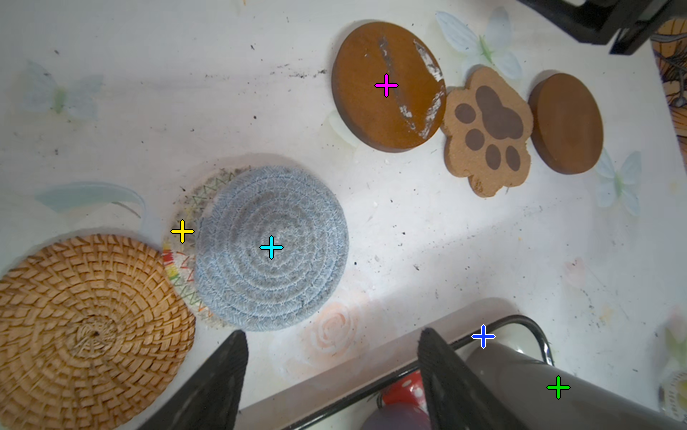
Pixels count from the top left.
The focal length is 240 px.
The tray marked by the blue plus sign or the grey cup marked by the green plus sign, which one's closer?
grey cup
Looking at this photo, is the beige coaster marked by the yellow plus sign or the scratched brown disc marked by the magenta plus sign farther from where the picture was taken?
scratched brown disc
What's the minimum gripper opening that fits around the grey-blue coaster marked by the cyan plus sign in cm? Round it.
10
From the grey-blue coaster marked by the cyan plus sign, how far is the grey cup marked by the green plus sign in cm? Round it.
22
